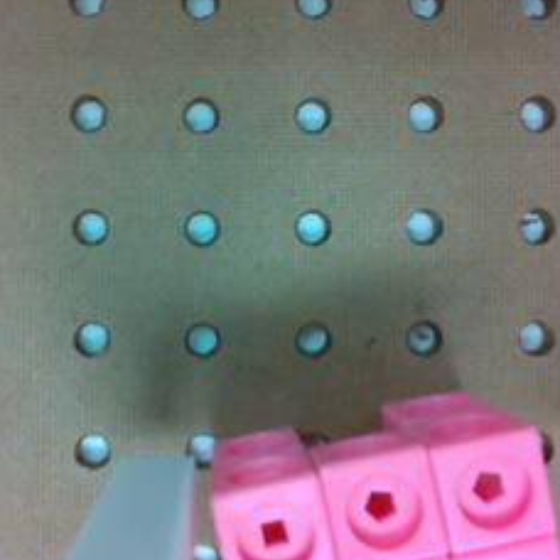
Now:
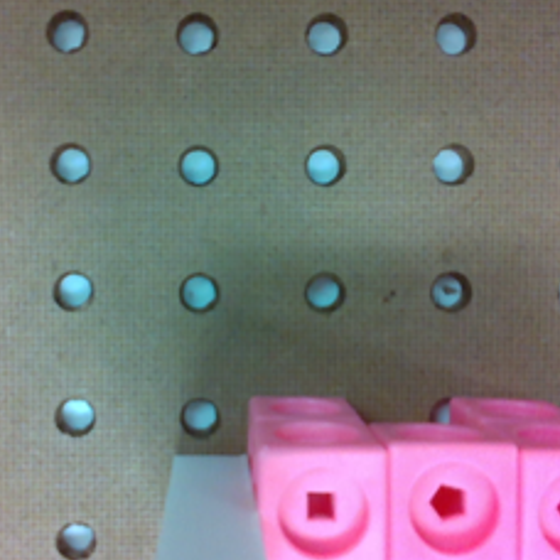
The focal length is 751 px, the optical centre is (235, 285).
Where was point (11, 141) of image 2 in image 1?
[38, 208]
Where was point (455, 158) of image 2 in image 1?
[426, 221]
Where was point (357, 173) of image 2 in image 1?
[341, 234]
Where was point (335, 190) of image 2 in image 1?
[322, 249]
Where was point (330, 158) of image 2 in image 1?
[317, 221]
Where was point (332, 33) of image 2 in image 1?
[318, 113]
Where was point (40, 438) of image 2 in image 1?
[61, 470]
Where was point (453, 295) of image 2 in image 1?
[426, 342]
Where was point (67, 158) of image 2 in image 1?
[87, 222]
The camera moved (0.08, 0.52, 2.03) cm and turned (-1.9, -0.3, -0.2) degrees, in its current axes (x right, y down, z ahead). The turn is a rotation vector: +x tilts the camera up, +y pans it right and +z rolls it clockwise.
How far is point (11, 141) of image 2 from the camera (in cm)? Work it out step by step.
Match in image 1: (38, 208)
Lens distortion: small
Corrected for the turn = (38, 208) rotated by (1.9, 0.3, 0.2) degrees = (42, 182)
Parallax in y = 182 − 141 = 41 px
Pixels from centre = 182 − 285 = -103 px
Depth = (focal length × move down − pixels from centre × move ahead) / parallax = (751 × 0.52 − (-103) × 2.03) / 41 = (390.52 − (-209.09)) / 41 = 599.61 / 41 = 14.6 cm
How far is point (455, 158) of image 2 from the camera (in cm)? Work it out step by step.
Match in image 1: (426, 221)
Lens distortion: small
Corrected for the turn = (426, 221) rotated by (1.9, 0.3, 0.2) degrees = (431, 196)
Parallax in y = 196 − 158 = 38 px
Pixels from centre = 196 − 285 = -89 px
Depth = (focal length × move down − pixels from centre × move ahead) / parallax = (751 × 0.52 − (-89) × 2.03) / 38 = (390.52 − (-180.67)) / 38 = 571.19 / 38 = 15.0 cm
